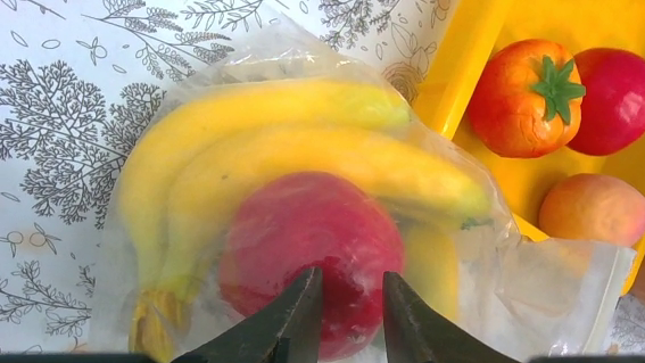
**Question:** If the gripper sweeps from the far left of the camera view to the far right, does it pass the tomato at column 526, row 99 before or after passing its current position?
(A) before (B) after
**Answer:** (B) after

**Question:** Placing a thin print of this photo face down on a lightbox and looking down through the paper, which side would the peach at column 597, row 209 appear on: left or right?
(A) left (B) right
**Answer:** (A) left

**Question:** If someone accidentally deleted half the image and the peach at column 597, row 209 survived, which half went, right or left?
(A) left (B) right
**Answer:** (A) left

